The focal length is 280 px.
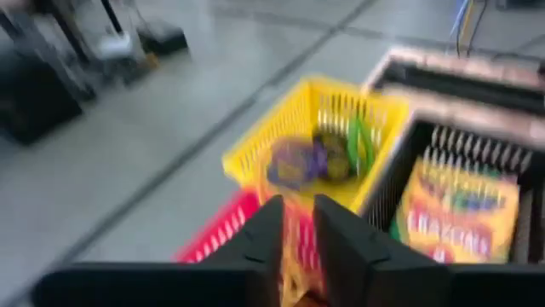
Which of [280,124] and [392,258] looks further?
[280,124]

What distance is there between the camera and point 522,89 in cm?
53.7

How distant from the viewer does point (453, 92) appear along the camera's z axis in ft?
1.880

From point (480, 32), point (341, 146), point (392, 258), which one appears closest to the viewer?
point (392, 258)

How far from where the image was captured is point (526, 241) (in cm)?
35.0

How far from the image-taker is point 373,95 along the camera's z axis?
0.286m

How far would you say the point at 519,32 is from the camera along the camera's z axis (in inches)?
36.22

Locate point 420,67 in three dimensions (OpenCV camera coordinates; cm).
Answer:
(34.0, -20.7, 64.0)

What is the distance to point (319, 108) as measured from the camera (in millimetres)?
317

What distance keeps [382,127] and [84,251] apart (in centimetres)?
98.0

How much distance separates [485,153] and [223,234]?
42.8 centimetres

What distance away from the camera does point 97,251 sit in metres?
0.852

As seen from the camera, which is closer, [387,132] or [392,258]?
[392,258]

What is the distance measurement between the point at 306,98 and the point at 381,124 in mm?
89

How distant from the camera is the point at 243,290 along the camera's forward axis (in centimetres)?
3.5

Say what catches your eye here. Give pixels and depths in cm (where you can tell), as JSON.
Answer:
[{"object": "red basket", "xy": [217, 234], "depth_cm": 19.7}, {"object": "yellow basket", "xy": [319, 111], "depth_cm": 31.9}, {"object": "crayon box", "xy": [460, 209]}, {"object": "tan-yellow rubber band", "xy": [295, 271]}]

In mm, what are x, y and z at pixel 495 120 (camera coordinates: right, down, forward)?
(412, -67, 511)

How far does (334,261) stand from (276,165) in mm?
185
